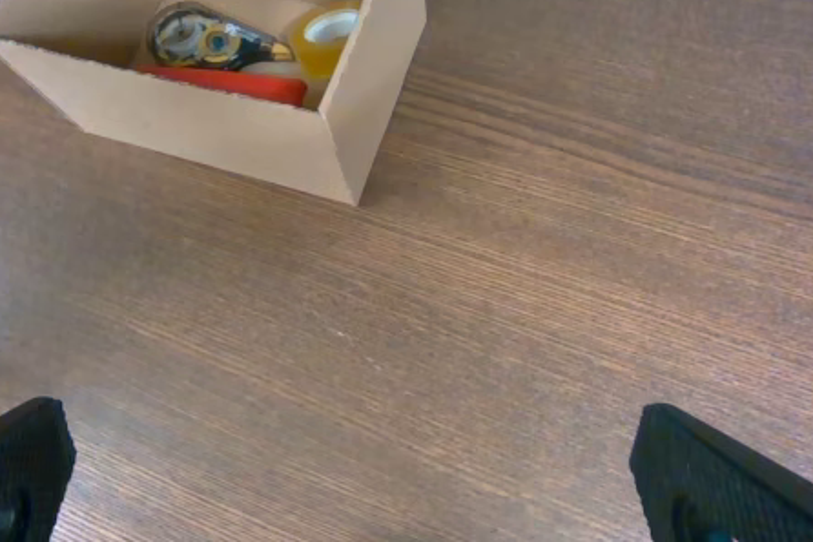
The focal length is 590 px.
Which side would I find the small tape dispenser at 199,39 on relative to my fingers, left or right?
left
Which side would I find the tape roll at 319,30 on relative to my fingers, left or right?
left
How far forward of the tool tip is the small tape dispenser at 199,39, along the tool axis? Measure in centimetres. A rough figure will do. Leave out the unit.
32
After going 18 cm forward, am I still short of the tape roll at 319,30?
yes
